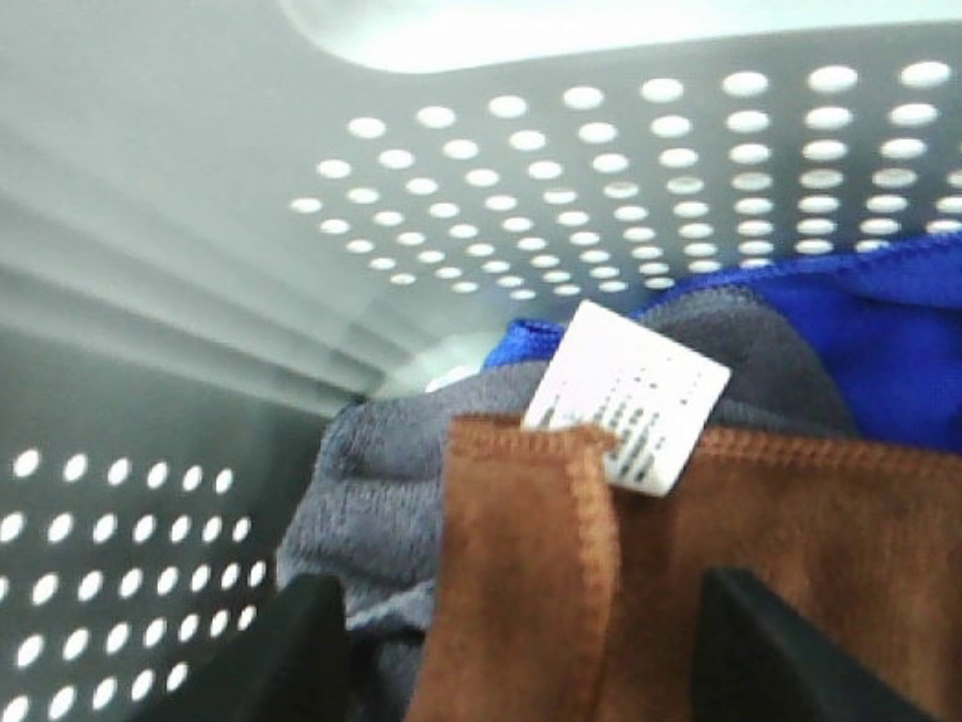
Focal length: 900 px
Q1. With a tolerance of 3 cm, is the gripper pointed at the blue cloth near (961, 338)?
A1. no

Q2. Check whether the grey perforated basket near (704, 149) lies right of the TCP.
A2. yes

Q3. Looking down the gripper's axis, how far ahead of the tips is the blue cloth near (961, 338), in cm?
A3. 5.0 cm

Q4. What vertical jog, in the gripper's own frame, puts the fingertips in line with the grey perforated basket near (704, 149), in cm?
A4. up: 6.0 cm

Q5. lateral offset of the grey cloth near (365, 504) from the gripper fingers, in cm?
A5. left: 2.9 cm

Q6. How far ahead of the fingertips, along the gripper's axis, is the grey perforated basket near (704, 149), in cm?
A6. 3.4 cm

